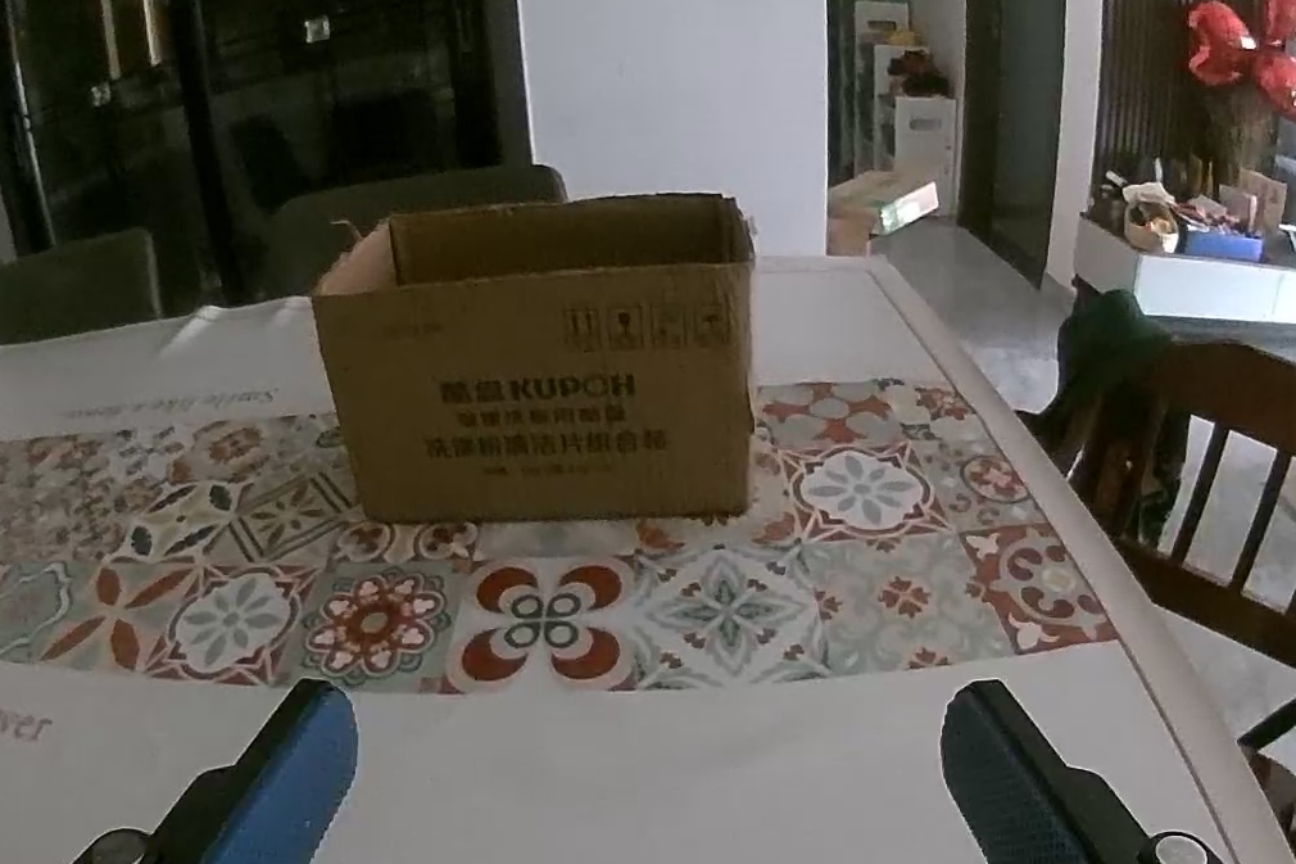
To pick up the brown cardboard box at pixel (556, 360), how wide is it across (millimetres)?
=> around 222 mm
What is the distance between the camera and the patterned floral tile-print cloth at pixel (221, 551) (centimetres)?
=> around 44 cm
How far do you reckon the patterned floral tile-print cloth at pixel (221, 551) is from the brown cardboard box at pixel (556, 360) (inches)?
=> around 10 in
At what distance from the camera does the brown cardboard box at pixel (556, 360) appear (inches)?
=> around 15 in
